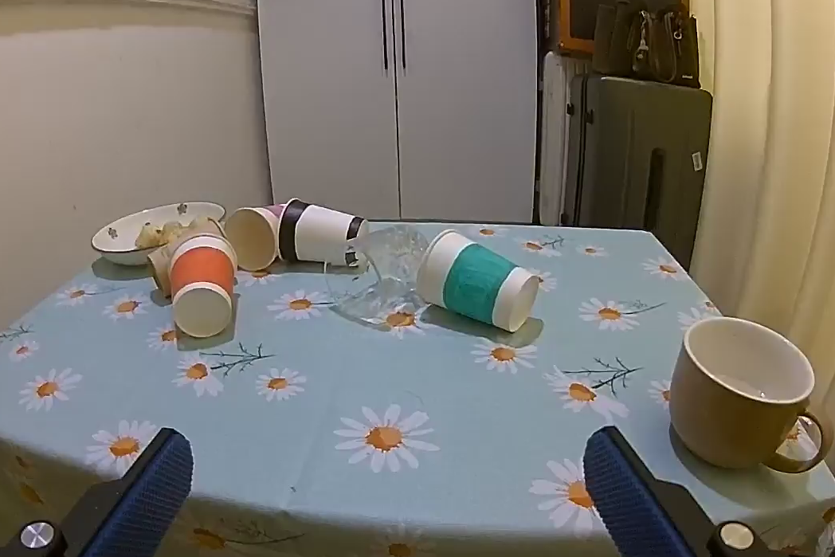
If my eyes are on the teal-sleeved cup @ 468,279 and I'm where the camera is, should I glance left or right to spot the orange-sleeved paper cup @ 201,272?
left
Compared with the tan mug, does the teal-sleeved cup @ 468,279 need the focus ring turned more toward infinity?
yes
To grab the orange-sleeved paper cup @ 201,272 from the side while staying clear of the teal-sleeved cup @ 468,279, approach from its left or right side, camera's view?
left
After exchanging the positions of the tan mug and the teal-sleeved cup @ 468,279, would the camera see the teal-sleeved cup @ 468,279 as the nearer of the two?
yes
